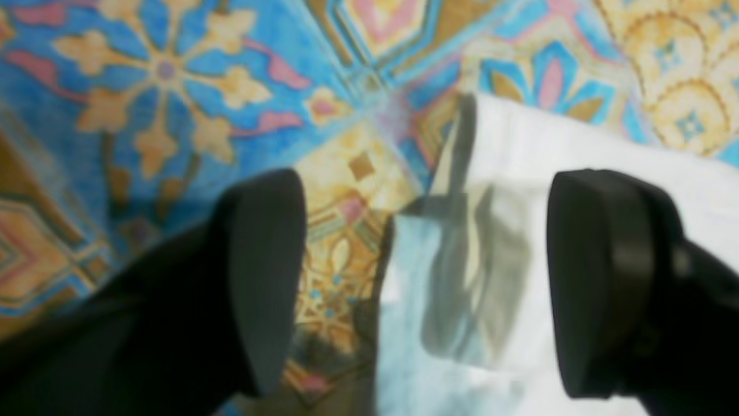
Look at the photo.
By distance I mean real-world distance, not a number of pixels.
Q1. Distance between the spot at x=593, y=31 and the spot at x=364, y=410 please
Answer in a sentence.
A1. The actual distance between the spot at x=593, y=31 and the spot at x=364, y=410 is close to 157 millimeters.

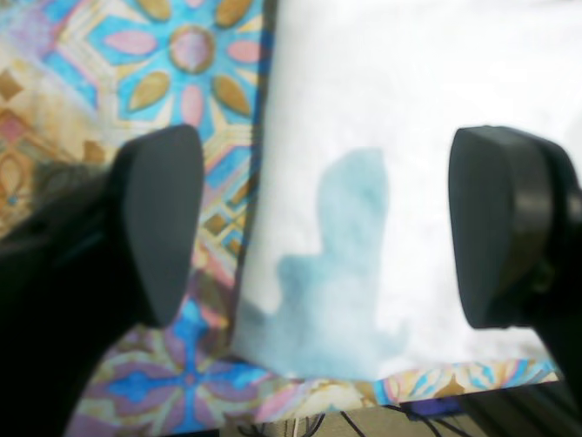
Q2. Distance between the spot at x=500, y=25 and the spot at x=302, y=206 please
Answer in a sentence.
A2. The actual distance between the spot at x=500, y=25 and the spot at x=302, y=206 is close to 113 millimeters.

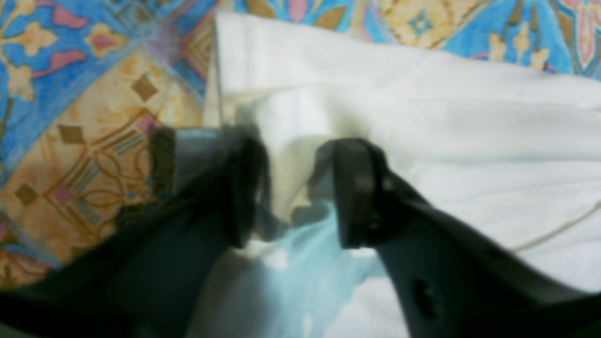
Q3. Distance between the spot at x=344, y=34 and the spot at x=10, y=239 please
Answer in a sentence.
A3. The actual distance between the spot at x=344, y=34 and the spot at x=10, y=239 is close to 169 millimeters.

